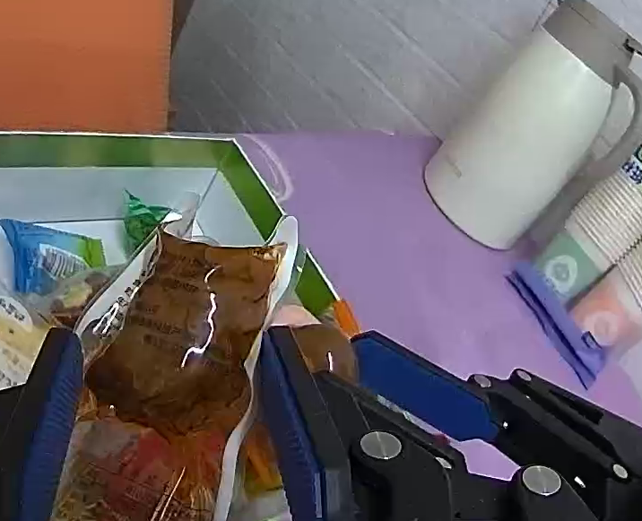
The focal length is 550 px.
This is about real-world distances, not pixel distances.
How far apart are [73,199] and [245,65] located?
0.69m

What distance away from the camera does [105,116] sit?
23.85 inches

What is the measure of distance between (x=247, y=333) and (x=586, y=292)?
1.582 ft

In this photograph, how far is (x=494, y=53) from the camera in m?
0.61

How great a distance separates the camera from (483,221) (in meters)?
0.54

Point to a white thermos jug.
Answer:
[527, 126]

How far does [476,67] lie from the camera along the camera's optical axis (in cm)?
62.7

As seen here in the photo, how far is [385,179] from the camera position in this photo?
1.776ft

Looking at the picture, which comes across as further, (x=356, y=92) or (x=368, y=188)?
(x=356, y=92)

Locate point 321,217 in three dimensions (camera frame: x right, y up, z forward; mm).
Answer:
(1, 34, 441)

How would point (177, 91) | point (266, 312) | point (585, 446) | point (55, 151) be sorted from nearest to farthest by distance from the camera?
point (266, 312), point (585, 446), point (55, 151), point (177, 91)

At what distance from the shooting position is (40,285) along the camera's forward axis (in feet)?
0.77

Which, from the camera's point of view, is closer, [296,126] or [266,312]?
[266,312]

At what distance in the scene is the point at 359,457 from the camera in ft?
0.27

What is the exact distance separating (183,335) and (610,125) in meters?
0.50

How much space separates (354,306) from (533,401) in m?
0.21

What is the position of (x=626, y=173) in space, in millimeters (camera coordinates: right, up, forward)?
(294, 70, 461)

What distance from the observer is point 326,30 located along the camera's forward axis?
77.7cm
